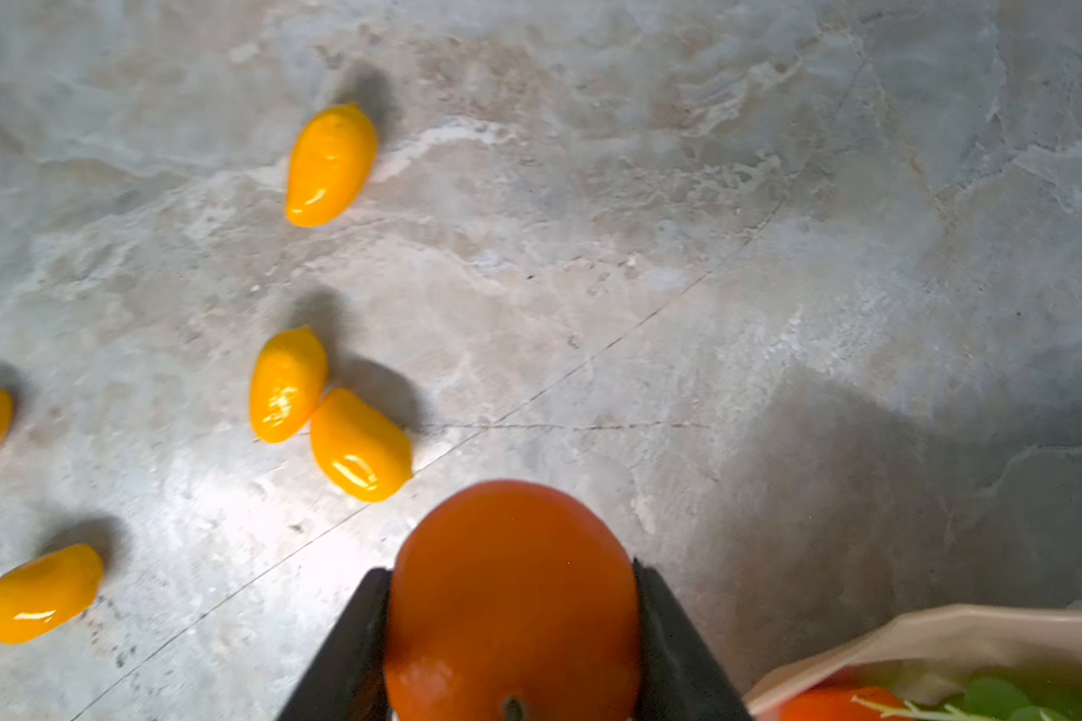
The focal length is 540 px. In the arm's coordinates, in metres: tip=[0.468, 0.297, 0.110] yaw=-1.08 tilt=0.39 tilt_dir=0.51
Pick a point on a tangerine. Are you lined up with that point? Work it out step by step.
Tangerine: pixel (511, 606)
Going straight down, the gripper lands at: (503, 598)
Error right in the picture ≈ 0.002 m
Error up in the picture ≈ 0.010 m
Picture right, in the arm's axes = (cos(yaw), sin(yaw)) = (cos(-1.08), sin(-1.08)) = (0.471, -0.882)
Picture up, in the arm's axes = (-sin(yaw), cos(yaw)) = (0.882, 0.471)
Move = error right * picture right + error up * picture up = 0.002 * (0.471, -0.882) + 0.010 * (0.882, 0.471) = (0.010, 0.003) m
Target = tip + move = (0.468, 0.297) + (0.010, 0.003) = (0.478, 0.300) m
Distance to move = sqrt(0.010^2 + 0.003^2) = 0.010 m
Lined up (within 0.02 m)? 0.010 < 0.02, so yes
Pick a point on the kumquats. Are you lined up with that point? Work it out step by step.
Kumquats: pixel (329, 164)
Going straight down, the gripper lands at: (503, 598)
Error right in the picture ≈ -0.054 m
Error up in the picture ≈ 0.081 m
Picture right, in the arm's axes = (cos(yaw), sin(yaw)) = (cos(-1.08), sin(-1.08)) = (0.471, -0.882)
Picture up, in the arm's axes = (-sin(yaw), cos(yaw)) = (0.882, 0.471)
Move = error right * picture right + error up * picture up = -0.054 * (0.471, -0.882) + 0.081 * (0.882, 0.471) = (0.046, 0.086) m
Target = tip + move = (0.468, 0.297) + (0.046, 0.086) = (0.514, 0.383) m
Distance to move = sqrt(0.046^2 + 0.086^2) = 0.098 m
Lined up (within 0.02 m)? 0.098 >= 0.02, so no
